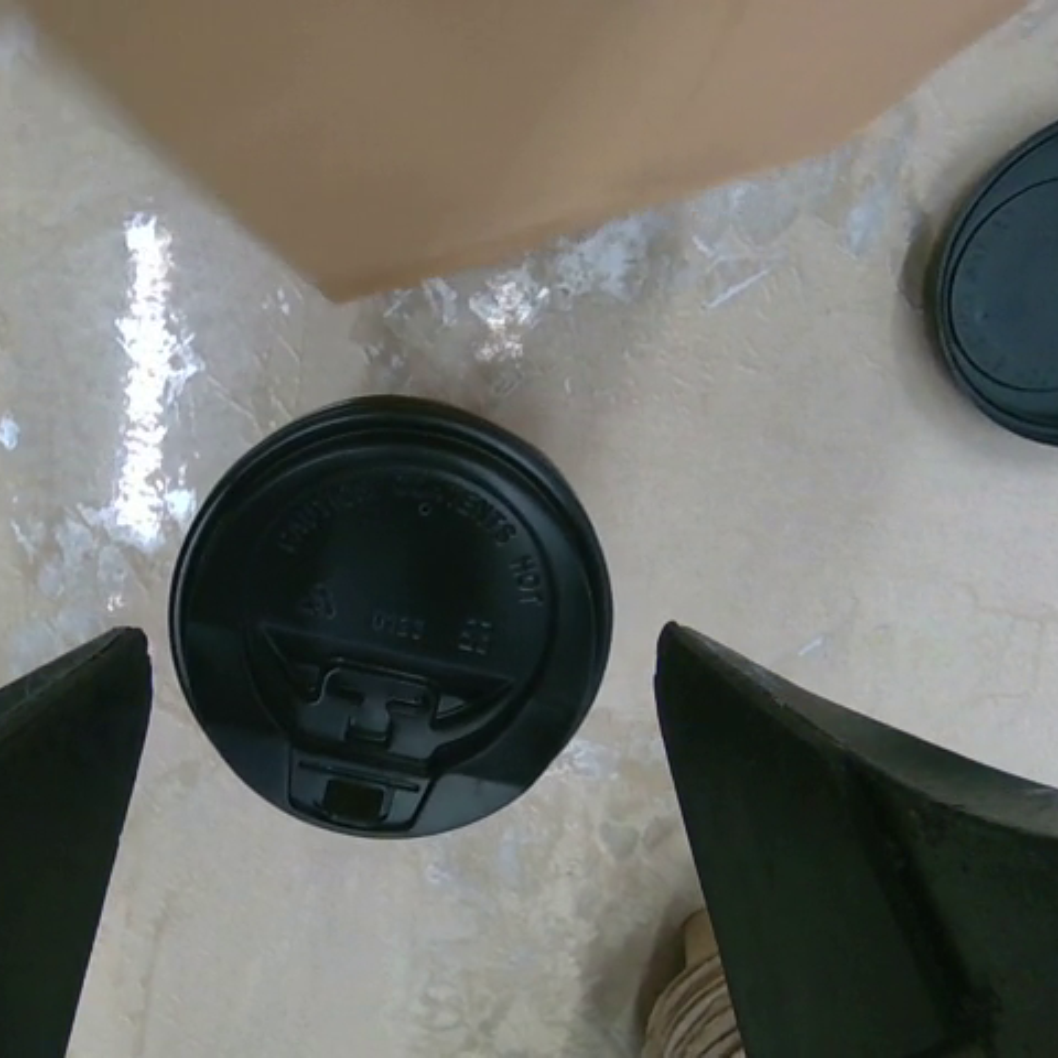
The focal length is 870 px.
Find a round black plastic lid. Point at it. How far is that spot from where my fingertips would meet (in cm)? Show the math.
Where the fingertips would meet: pixel (401, 647), depth ≈ 14.9 cm
Round black plastic lid: pixel (395, 605), depth ≈ 16.5 cm
Ahead = object depth − fingertip depth = 16.5 − 14.9 = 1.6 cm
Right of the fingertips ≈ -0.1 cm
Down from the fingertips ≈ -0.6 cm
Total distance = √(ahead² + right² + down²) = √(1.6² + (-0.1)² + (-0.6)²) = 1.7 cm
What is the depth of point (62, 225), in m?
0.24
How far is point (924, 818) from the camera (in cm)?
7.2
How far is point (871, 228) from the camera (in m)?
0.24
